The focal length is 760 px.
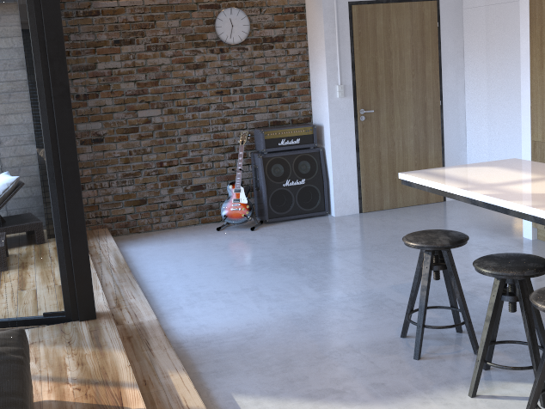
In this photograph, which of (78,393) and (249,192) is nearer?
(78,393)

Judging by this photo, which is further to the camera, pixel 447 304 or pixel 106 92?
pixel 106 92

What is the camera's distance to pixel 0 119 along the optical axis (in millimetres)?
4301

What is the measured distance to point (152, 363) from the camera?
4.04 m

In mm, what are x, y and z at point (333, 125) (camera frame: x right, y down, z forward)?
(614, -787, 7611)

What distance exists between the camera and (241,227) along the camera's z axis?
7.60m

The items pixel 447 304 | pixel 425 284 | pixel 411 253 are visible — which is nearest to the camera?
pixel 425 284

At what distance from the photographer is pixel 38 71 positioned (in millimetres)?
4237

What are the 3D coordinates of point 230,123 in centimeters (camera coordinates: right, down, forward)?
(-43, -83, 775)

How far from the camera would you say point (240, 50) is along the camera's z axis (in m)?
7.66

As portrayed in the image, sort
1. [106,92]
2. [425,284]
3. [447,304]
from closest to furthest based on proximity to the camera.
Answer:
[425,284]
[447,304]
[106,92]

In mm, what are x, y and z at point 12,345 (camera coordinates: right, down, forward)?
(-1075, 585, 3156)

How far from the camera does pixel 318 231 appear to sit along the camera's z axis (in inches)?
283

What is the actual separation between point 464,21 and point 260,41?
2125 mm

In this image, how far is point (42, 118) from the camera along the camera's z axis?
429 centimetres

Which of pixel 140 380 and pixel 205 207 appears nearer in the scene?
pixel 140 380

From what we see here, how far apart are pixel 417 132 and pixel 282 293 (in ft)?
10.4

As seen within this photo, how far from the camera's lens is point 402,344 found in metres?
4.32

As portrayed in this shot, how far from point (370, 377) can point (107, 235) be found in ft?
12.9

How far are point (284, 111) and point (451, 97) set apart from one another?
1.75 meters

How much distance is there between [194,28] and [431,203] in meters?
3.05

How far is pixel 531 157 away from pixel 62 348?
4.04 meters

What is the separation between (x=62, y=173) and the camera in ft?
14.2
